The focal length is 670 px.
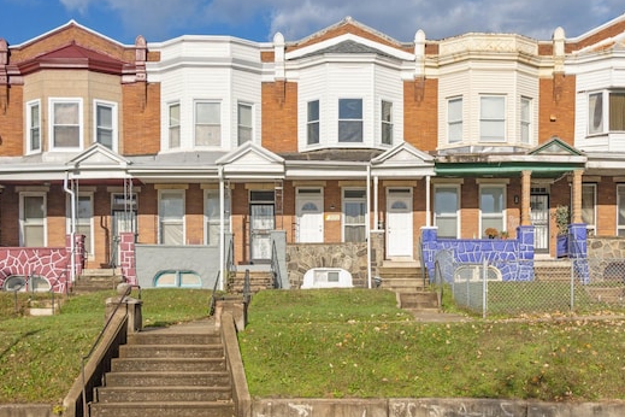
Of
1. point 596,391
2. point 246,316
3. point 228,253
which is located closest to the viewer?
point 596,391

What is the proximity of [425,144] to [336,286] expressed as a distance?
245 inches

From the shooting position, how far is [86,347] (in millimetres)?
11616

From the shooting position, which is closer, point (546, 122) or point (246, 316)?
point (246, 316)

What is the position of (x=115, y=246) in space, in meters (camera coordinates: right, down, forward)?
(-6.35, 1.22, 21.99)

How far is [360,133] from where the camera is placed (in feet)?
72.5

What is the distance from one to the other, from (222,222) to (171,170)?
2.24m

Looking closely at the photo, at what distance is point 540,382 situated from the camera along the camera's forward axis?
10.5m

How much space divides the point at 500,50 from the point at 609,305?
10.2 metres

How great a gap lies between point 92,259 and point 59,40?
25.3 ft

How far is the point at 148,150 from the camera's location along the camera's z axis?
75.2 feet

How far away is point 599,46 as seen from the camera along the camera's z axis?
2280 centimetres

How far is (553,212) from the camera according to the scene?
22.1m

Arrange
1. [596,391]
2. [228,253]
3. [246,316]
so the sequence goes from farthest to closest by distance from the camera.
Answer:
[228,253] → [246,316] → [596,391]

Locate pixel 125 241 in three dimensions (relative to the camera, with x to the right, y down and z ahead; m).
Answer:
(-5.50, 0.97, 20.16)

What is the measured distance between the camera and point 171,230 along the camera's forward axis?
73.4ft

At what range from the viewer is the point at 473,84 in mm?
22081

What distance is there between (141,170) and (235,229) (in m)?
3.87

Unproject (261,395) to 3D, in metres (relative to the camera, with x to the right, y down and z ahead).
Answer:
(-0.76, 2.83, 10.30)

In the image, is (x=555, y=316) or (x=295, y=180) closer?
(x=555, y=316)

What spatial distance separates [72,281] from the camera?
19888 millimetres

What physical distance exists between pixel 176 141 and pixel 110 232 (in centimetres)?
367

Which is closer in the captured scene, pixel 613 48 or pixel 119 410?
pixel 119 410
